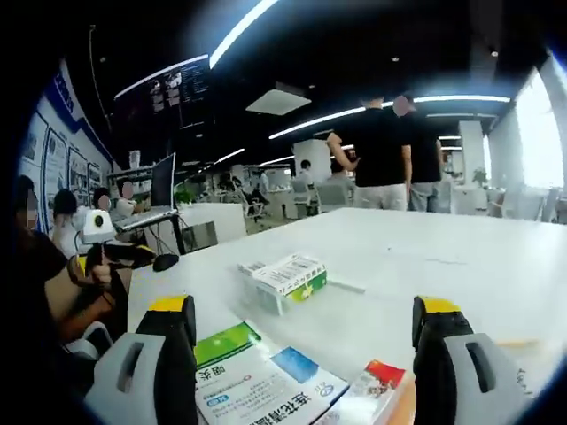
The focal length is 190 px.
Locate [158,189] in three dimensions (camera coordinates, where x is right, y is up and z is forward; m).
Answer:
(-0.690, 0.123, 0.703)

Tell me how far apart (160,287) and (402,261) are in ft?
1.935

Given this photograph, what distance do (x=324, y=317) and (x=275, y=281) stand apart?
0.313 ft

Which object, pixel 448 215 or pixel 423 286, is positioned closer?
pixel 423 286

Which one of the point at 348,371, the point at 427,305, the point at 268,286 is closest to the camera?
the point at 427,305

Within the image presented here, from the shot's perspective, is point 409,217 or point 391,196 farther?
point 391,196

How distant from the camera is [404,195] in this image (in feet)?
3.992

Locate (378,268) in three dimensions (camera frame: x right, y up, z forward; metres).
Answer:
(0.174, -0.120, 0.385)

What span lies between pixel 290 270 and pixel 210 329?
16.8 centimetres

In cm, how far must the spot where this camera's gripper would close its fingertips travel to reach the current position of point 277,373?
10.2

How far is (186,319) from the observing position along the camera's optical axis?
0.240 ft

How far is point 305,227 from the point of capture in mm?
812

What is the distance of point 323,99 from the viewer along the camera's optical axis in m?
3.277

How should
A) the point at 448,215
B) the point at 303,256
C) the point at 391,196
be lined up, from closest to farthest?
the point at 303,256 → the point at 448,215 → the point at 391,196

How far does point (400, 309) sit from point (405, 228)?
48.8cm

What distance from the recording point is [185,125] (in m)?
0.666

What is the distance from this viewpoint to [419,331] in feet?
0.233

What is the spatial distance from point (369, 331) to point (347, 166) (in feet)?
4.197

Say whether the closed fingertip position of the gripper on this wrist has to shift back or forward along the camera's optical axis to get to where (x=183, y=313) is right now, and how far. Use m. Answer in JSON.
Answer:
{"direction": "back", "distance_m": 0.053}

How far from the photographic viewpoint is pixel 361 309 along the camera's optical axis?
26.2cm

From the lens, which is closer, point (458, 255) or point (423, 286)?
point (423, 286)

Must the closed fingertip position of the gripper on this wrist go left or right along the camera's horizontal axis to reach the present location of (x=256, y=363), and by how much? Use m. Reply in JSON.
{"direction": "left", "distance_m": 0.057}

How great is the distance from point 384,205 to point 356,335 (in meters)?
1.214

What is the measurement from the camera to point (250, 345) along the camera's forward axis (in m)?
0.169

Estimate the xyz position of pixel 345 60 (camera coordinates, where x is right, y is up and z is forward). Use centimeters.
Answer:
(65.9, 229.9, 201.7)

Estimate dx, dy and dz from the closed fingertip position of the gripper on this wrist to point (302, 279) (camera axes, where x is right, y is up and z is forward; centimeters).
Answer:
(-0.9, -4.9, 16.7)

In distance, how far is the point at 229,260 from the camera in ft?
1.632
